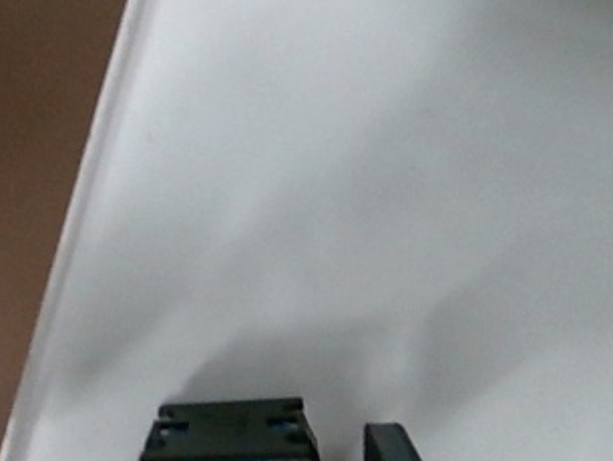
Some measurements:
1. Looking at this photo, what's the depth of the point at 107,113? Reply in plain English.
Roughly 18.7 cm.
2. Tell me the distance from the viewpoint to the point at 551,407. Reply in plain English.
21.2 cm from the camera.
3. please estimate depth for the point at 181,323
Reply in plain English.
I'd say 20.1 cm.
4. How far off is the point at 515,216 from whoever took this picture? Reply in plain English.
It's roughly 20.2 cm from the lens.
5. If I drew a straight line from the point at 107,113 to the point at 181,323, how long would it be? Reply in plain English.
The distance is about 5.7 cm.
6. Depth reading at the point at 543,137? Reply in plain English.
Estimated at 19.8 cm.
7. Give the 3D distance separating the point at 515,216 and the point at 501,212. Reply in plain English.
They're about 0.4 cm apart.
